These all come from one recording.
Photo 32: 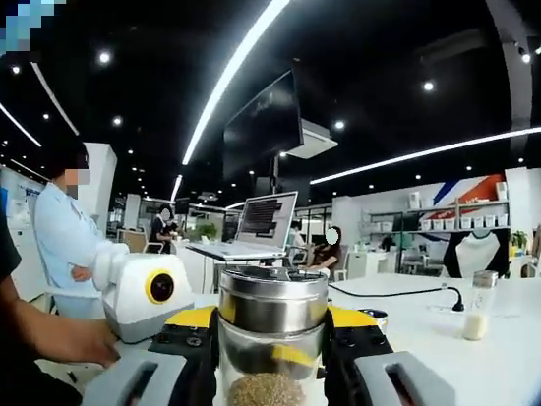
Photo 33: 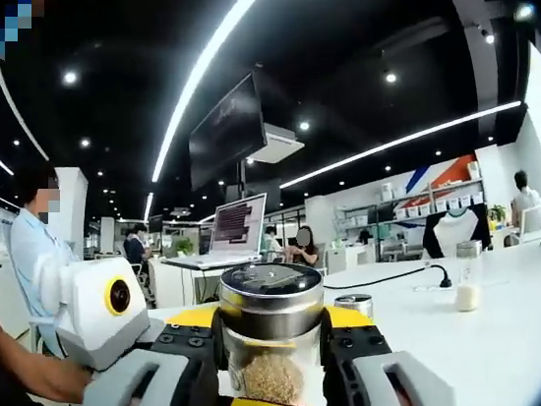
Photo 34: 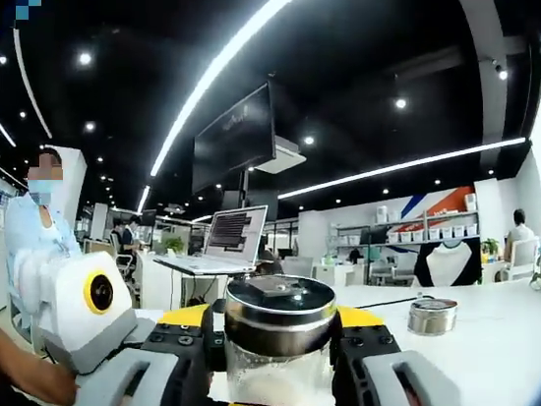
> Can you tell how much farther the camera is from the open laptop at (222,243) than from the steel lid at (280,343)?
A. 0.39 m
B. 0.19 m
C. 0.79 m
C
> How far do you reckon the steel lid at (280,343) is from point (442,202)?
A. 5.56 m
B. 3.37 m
A
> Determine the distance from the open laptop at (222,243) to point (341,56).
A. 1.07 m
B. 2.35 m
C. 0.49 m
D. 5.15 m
B
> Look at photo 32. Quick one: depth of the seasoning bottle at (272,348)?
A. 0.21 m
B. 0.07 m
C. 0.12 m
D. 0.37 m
B
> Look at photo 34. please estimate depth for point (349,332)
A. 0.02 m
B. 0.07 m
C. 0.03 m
B
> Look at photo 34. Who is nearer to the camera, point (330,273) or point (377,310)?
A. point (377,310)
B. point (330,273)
A
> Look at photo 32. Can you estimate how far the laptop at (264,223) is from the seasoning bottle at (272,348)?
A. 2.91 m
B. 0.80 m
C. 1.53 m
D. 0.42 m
B
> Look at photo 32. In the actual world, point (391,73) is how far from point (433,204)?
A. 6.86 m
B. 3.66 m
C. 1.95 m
B
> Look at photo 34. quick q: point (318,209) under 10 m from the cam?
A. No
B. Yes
B
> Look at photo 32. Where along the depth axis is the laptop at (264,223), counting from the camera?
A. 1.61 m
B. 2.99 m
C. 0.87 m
C
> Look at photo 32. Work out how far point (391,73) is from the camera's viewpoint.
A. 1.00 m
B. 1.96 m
B
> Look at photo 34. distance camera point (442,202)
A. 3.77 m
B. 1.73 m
A
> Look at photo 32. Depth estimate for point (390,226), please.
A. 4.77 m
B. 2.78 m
A
